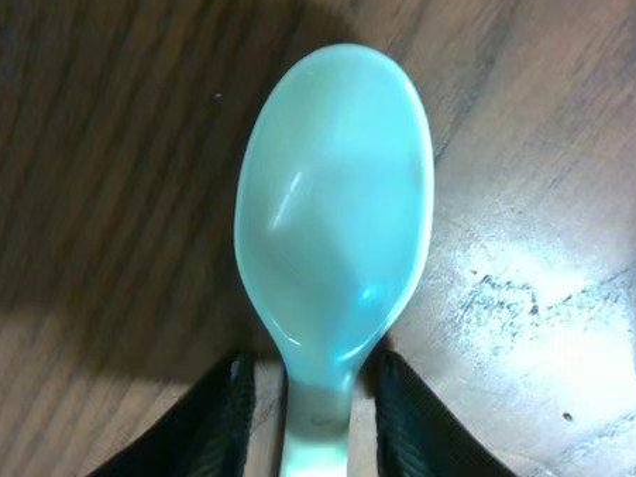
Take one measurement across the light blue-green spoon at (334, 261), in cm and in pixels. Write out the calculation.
Actual size ≈ 3.2 cm
Edge pixels: (236, 251), (422, 270)
Size in the image = √((422 − 236)² + (270 − 251)²) = 187 px
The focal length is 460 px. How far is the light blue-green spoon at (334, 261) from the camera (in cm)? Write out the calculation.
Distance = focal length × actual size / size in the image = 460 × 3.2 / 187 = 7.9 cm
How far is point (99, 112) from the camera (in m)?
0.079
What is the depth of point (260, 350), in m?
0.095
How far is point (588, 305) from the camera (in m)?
0.090
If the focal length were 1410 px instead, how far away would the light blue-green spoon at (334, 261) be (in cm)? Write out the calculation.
Distance = focal length × actual size / size in the image = 1410 × 3.2 / 187 = 24.1 cm
